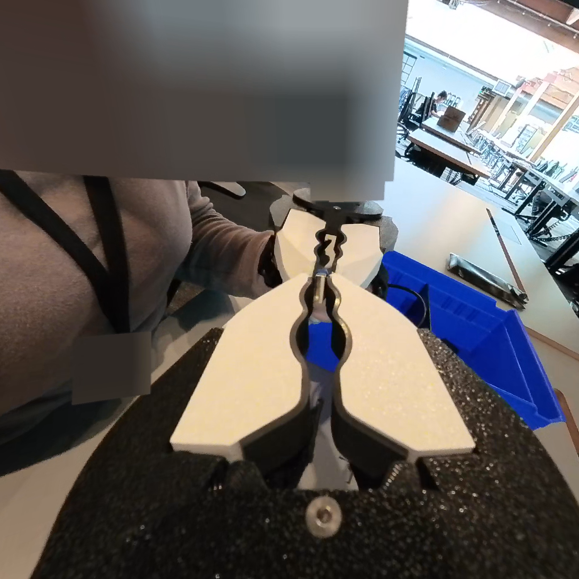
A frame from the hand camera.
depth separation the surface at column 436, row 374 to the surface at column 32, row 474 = 0.16 meters
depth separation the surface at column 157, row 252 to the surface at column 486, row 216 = 1.02 meters
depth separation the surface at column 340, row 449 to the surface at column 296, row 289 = 0.04 meters
